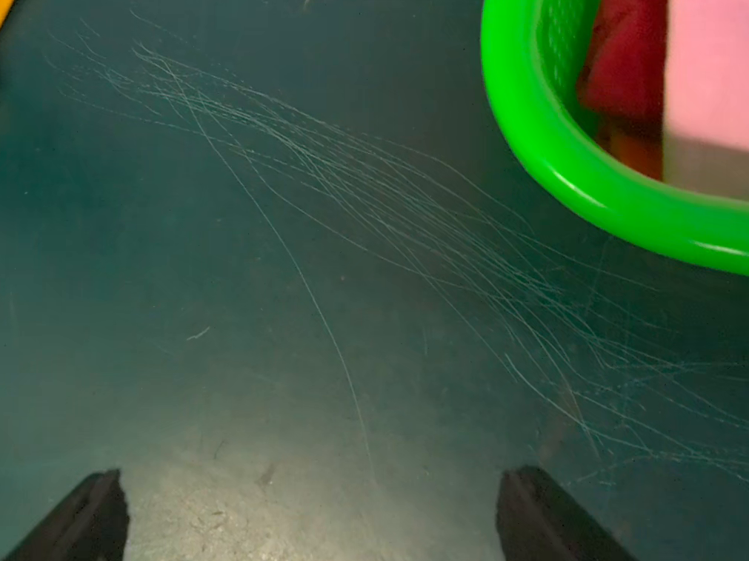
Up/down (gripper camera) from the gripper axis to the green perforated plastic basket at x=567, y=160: Up
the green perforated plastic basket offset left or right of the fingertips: Right by 75 millimetres
